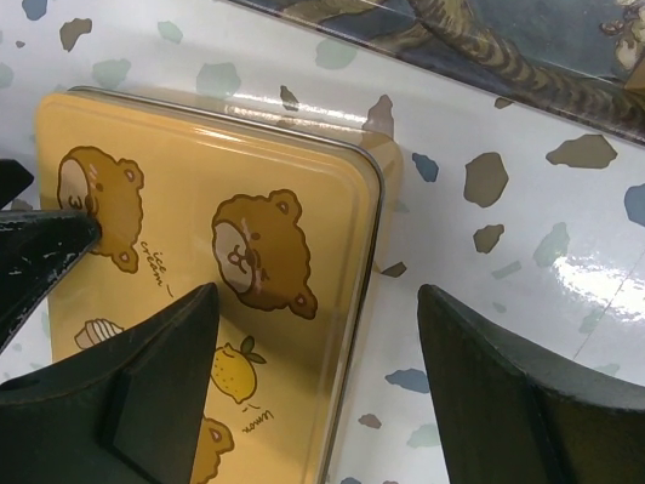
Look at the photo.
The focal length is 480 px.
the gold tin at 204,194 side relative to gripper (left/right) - Left
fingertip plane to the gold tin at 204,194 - 1.8 cm
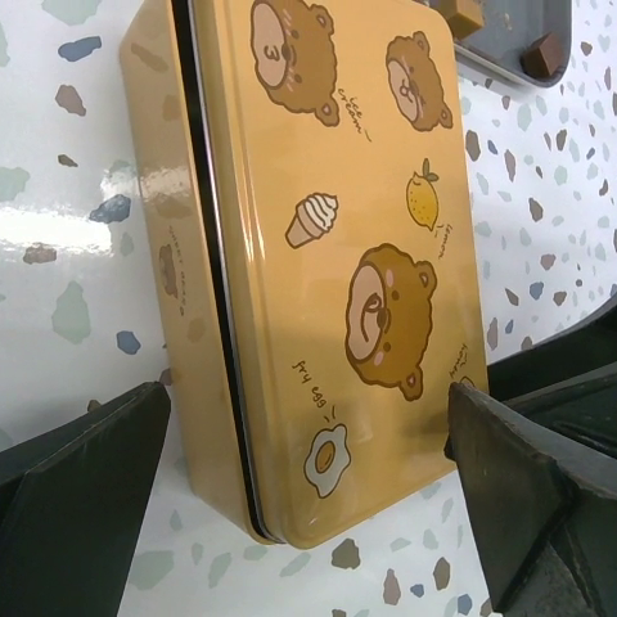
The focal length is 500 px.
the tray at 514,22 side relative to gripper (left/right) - Right
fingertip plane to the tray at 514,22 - 28.5 cm
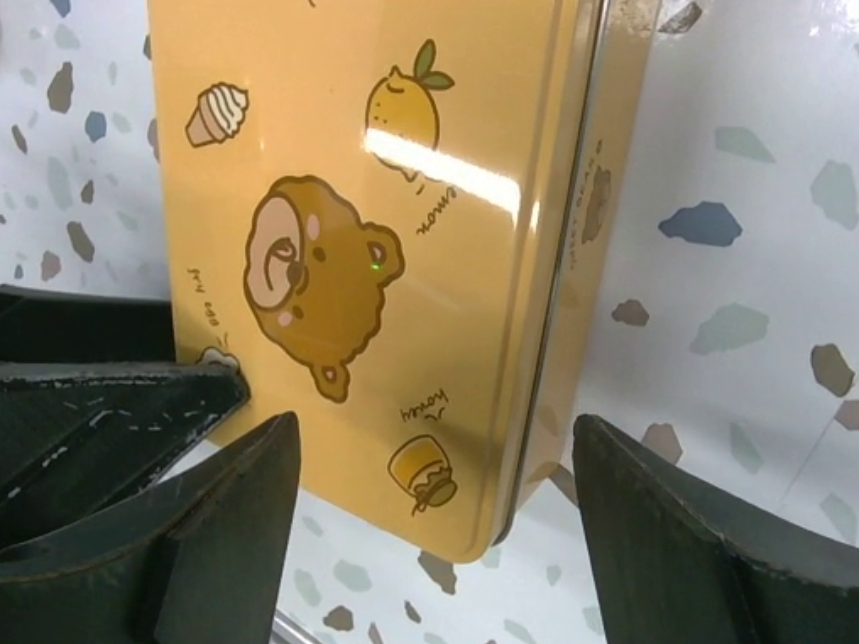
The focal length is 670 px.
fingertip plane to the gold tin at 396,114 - 4.8 cm
